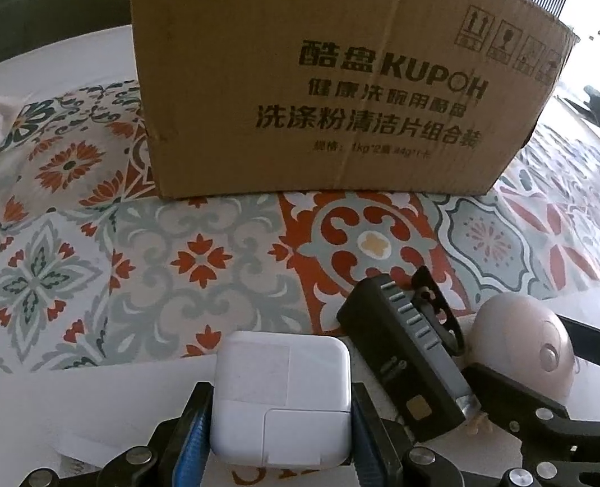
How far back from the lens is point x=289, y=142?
16.8 centimetres
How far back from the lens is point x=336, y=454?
8.5 centimetres
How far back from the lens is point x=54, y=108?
25.1 centimetres
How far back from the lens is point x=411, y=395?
11.9 centimetres
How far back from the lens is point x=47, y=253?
15.2 centimetres
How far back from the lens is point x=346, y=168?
19.2 centimetres
